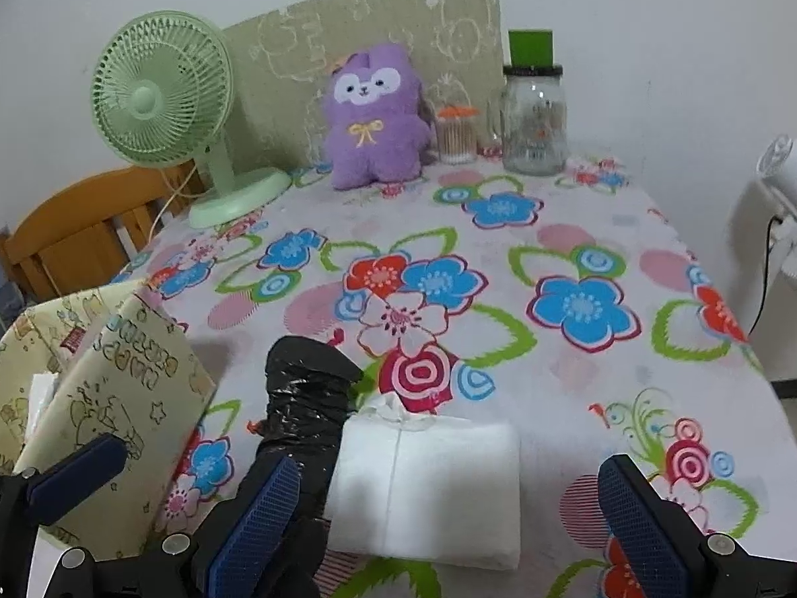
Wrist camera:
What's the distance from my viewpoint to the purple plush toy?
0.444 m
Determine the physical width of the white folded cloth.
0.085 m
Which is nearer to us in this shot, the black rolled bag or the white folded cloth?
the white folded cloth
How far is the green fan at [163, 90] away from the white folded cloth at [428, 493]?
0.500 m
